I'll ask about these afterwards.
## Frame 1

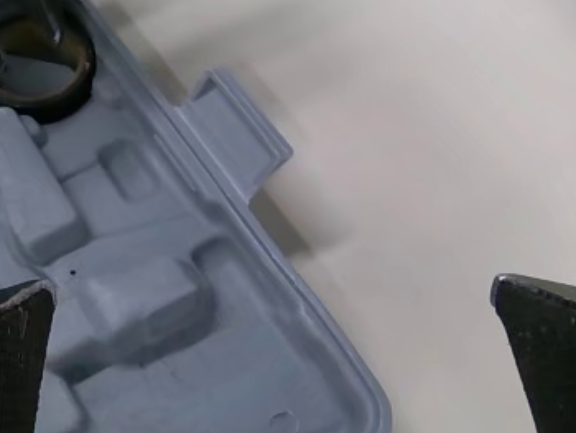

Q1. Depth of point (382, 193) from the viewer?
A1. about 22.1 centimetres

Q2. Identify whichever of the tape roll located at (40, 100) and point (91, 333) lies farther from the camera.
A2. the tape roll located at (40, 100)

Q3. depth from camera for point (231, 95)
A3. about 20.0 centimetres

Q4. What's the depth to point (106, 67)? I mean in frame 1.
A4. about 22.2 centimetres

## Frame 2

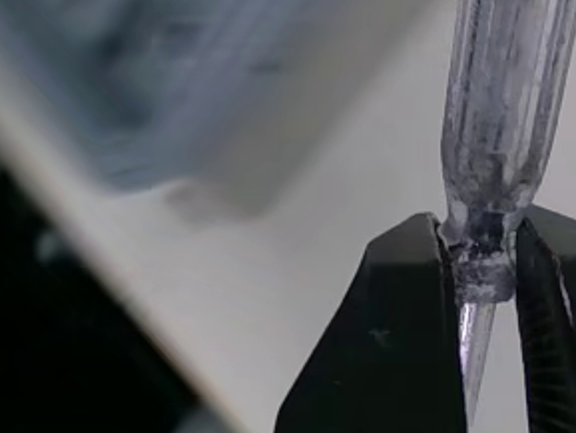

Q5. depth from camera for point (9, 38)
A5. about 18.2 centimetres

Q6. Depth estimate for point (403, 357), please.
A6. about 6.8 centimetres

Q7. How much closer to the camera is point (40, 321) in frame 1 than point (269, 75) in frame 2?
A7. 5.9 centimetres

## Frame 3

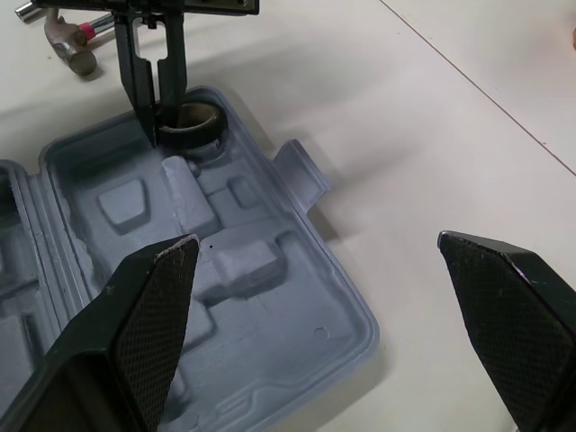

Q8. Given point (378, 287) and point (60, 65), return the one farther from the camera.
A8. point (60, 65)

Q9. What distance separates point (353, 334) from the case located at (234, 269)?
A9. about 6.7 centimetres

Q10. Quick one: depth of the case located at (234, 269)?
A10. about 18.3 centimetres

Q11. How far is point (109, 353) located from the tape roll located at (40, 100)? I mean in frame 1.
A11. about 9.0 centimetres

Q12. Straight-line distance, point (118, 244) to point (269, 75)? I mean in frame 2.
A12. about 5.9 centimetres

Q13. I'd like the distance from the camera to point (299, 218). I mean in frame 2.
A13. about 15.6 centimetres

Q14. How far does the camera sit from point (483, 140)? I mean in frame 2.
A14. about 8.7 centimetres

